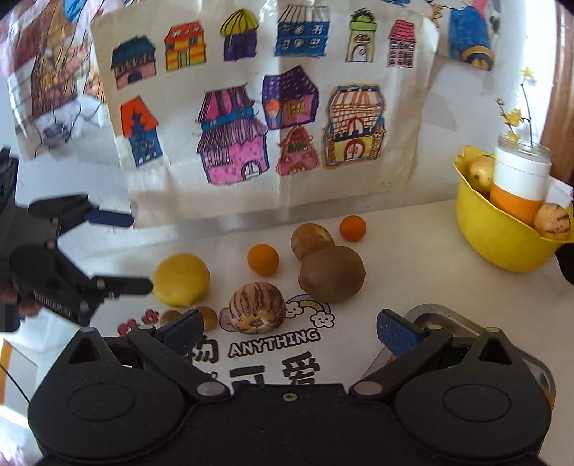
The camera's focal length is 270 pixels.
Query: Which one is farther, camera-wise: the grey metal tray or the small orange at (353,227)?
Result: the small orange
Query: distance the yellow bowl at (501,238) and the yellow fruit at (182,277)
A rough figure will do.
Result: ~36 centimetres
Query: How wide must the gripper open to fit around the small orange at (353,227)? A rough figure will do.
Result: ~3 centimetres
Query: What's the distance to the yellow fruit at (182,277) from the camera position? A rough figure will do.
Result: ~24 centimetres
